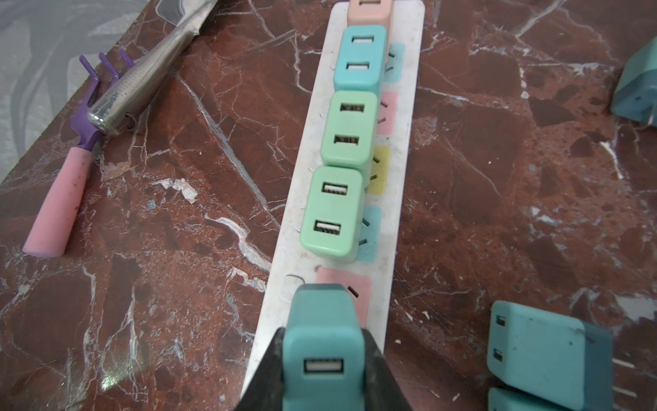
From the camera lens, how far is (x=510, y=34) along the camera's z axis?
0.655 ft

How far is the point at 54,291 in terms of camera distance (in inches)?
8.62

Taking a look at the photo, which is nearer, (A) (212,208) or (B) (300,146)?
(B) (300,146)

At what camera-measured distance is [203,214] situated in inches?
8.29

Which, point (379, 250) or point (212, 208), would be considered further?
point (212, 208)

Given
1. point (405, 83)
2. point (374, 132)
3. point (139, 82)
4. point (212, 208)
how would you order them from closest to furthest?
1. point (374, 132)
2. point (405, 83)
3. point (212, 208)
4. point (139, 82)

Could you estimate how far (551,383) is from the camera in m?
0.118

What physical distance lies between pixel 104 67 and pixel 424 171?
15.57 inches

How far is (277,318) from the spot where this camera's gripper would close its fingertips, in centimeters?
5.8

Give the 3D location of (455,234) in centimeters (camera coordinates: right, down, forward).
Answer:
(9.8, 1.9, 16.8)

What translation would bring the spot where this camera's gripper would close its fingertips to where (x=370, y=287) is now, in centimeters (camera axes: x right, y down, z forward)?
(3.0, -0.5, 4.6)

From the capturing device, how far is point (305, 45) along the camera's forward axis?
0.783ft

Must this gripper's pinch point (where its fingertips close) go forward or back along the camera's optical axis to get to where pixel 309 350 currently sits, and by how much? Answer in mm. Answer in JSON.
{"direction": "back", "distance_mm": 25}

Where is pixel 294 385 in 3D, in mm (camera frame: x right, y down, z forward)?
(-8, 50, 70)

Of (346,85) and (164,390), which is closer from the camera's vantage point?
(346,85)

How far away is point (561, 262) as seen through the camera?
0.152 metres

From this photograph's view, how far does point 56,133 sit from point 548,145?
1.625ft

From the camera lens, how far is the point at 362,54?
129 millimetres

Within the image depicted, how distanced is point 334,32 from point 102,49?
389 millimetres

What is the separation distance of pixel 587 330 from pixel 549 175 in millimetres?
96

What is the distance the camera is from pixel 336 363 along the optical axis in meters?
0.071

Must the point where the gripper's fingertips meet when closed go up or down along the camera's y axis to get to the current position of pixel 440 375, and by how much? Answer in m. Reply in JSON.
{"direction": "down", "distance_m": 0.050}

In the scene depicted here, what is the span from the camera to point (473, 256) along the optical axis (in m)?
0.162

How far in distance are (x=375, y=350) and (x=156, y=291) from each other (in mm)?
202

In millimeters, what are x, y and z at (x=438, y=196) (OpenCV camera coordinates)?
(90, -7, 177)

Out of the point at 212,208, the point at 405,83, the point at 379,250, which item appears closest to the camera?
the point at 379,250

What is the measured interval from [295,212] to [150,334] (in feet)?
0.519
